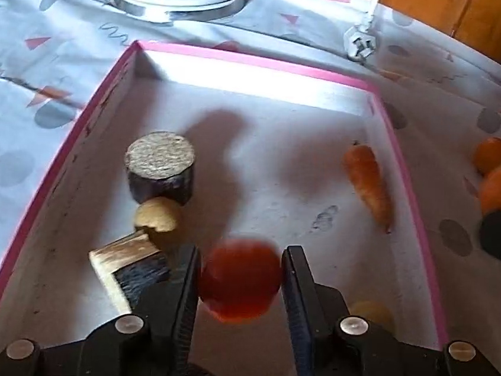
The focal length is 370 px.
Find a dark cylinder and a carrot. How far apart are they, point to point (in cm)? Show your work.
Dark cylinder: pixel (160, 167), depth ≈ 17.2 cm
Carrot: pixel (369, 183), depth ≈ 21.0 cm
Difference in the image plane ≈ 11.7 cm
Depth difference = 21.0 - 17.2 = 3.8 cm
Distance = √(difference in the image plane² + depth difference²) = √(11.7² + 3.8²) = 12.3 cm
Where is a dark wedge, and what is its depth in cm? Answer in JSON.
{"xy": [127, 268], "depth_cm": 12.7}
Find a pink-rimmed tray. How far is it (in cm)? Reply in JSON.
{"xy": [47, 182], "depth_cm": 15.9}
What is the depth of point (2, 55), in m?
0.269
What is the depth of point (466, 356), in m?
0.062
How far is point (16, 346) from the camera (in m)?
0.065
